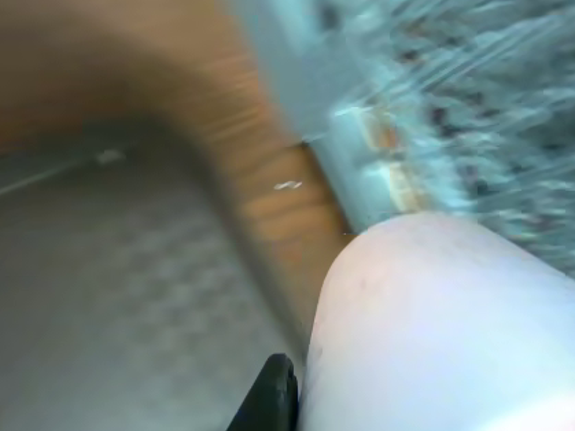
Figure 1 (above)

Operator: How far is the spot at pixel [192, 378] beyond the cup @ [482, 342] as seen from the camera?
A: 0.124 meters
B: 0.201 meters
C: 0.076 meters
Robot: B
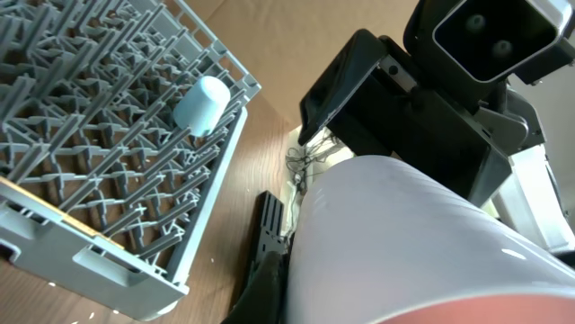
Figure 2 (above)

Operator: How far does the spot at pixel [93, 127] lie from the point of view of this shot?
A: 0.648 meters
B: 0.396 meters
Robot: B
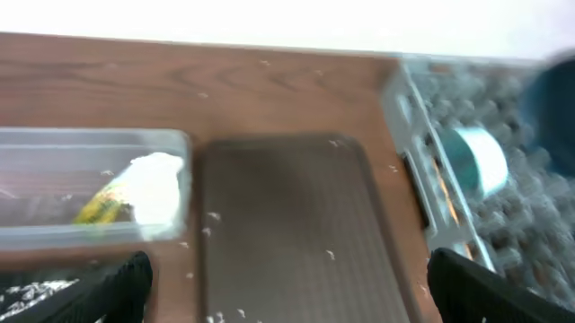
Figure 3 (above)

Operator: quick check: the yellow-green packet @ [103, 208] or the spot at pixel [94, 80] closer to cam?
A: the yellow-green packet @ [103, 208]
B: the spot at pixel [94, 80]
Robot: A
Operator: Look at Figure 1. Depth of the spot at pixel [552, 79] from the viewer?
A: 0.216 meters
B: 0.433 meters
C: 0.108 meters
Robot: B
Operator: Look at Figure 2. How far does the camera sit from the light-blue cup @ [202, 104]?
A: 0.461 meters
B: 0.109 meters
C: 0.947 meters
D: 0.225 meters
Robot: A
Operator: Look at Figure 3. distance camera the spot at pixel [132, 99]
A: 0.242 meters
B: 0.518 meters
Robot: B
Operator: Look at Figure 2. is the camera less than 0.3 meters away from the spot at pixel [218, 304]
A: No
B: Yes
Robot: A
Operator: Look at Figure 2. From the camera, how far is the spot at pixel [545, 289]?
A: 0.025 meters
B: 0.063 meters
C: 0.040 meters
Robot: C
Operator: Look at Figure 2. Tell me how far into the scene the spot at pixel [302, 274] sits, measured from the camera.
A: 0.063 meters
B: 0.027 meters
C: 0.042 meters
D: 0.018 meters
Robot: A
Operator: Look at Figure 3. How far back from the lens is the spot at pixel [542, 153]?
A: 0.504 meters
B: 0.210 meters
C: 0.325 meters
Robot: A
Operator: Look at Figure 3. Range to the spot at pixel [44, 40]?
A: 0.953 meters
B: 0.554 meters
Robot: B
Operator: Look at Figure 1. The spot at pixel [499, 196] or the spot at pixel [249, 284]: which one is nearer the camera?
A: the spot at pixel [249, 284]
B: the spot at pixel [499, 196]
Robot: A
